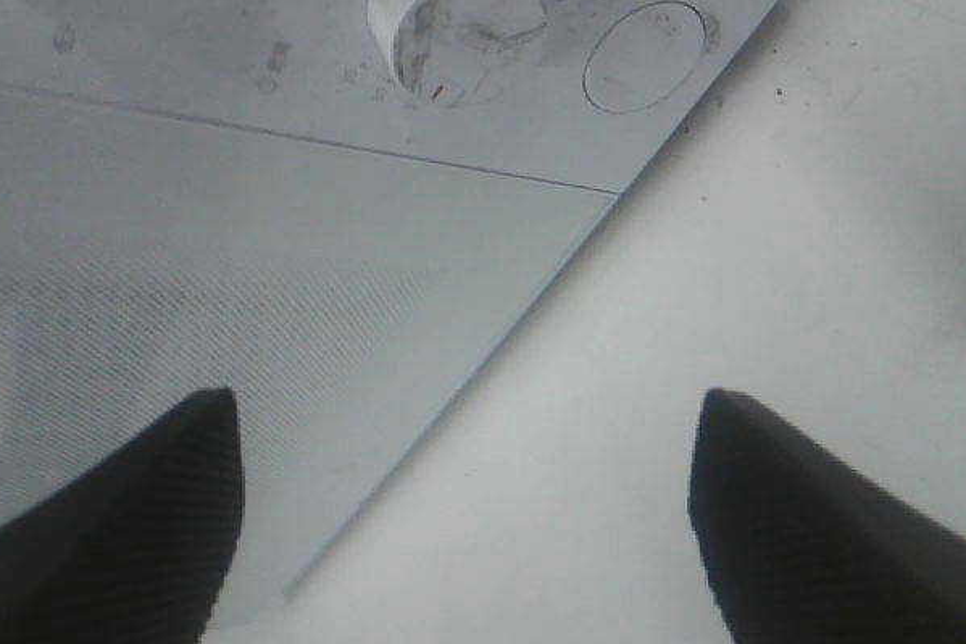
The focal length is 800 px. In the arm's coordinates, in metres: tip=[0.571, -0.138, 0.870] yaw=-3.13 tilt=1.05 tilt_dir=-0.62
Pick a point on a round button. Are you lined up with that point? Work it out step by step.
Round button: pixel (645, 54)
Where the gripper would land if lowered vertically: (902, 426)
Offset right in the picture ≈ -0.035 m
Offset up in the picture ≈ 0.096 m
Picture right, in the arm's axes = (cos(yaw), sin(yaw)) = (cos(-3.13), sin(-3.13)) = (-1.000, -0.012)
Picture up, in the arm's axes = (-sin(yaw), cos(yaw)) = (0.012, -1.000)
Move = offset right × picture right + offset up × picture up = -0.035 × (-1.000, -0.012) + 0.096 × (0.012, -1.000) = (0.036, -0.096) m
New position = tip + move = (0.571, -0.138) + (0.036, -0.096) = (0.607, -0.234) m
Length of the move = √(0.036² + (-0.096)²) = 0.103 m
Lined up (within 0.02 m)? 0.103 ≥ 0.02, so no
